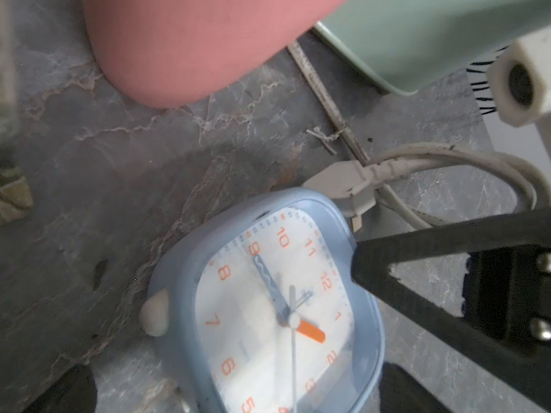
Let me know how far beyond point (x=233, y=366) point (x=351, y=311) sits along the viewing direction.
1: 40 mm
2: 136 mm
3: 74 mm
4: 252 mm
1: 40 mm
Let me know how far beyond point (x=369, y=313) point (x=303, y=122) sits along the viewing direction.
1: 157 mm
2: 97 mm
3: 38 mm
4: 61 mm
3: 38 mm
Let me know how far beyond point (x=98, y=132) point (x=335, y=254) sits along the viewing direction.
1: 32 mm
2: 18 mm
1: 32 mm
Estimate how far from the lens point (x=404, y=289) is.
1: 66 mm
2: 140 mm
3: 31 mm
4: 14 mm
2: 140 mm
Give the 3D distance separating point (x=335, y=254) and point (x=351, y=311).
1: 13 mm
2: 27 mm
2: 27 mm
